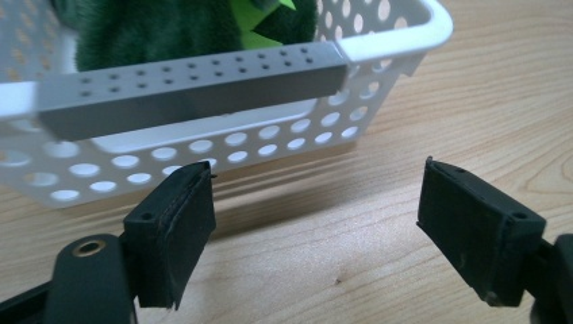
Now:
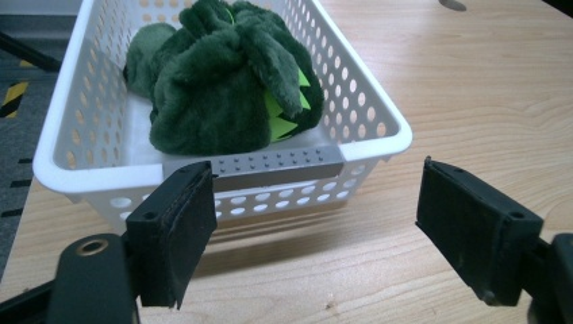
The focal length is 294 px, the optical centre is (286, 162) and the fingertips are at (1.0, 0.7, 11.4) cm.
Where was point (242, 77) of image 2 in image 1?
out of view
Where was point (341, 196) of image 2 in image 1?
[347, 135]
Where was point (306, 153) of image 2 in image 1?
[284, 53]
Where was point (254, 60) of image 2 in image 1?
out of view
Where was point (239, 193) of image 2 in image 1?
[203, 136]
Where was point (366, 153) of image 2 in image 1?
[384, 48]
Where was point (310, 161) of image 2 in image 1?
[291, 64]
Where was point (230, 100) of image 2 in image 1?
[181, 9]
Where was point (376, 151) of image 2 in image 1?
[399, 46]
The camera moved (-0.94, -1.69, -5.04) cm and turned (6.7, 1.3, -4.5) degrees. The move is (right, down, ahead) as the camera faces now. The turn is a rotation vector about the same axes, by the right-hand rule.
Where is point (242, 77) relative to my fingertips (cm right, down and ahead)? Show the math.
In image 1: out of view, so can't triangulate
Depth ≈ 17.6 cm
Right of the camera = (x − centre x) × depth / focal length = (242 − 286) × 17.6 / 294 = -2.6 cm
Down from the camera = (y − centre y) × depth / focal length = (77 − 162) × 17.6 / 294 = -5.1 cm
From the fingertips = (right, down, depth) − fingertips = (-2.6, -5.1, 17.6) − (1.0, 0.7, 11.4) = (-3.6, -5.8, 6.2) cm
Between the fingers? no
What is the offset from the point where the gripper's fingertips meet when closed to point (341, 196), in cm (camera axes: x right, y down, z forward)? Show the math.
In image 1: (347, 135)
Lens distortion: small
Without the rotation = (347, 135) rotated by (-6.7, -1.3, 4.5) degrees = (340, 174)
Shift in y = 174 − 196 = -22 px
Pixels from centre = 174 − 162 = 12 px
Depth = (focal length × move down − pixels from centre × move ahead) / shift = (294 × (-1.69) − 12 × (-5.04)) / (-22) = (-496.86 − (-60.48)) / (-22) = -436.38 / (-22) = 19.8 cm
Right of the camera = (x − centre x) × depth / focal length = (341 − 286) × 19.8 / 294 = 3.7 cm
Down from the camera = (y − centre y) × depth / focal length = (196 − 162) × 19.8 / 294 = 2.3 cm
From the fingertips = (right, down, depth) − fingertips = (3.7, 2.3, 19.8) − (1.0, 0.7, 11.4) = (2.7, 1.6, 8.4) cm
Between the fingers? no
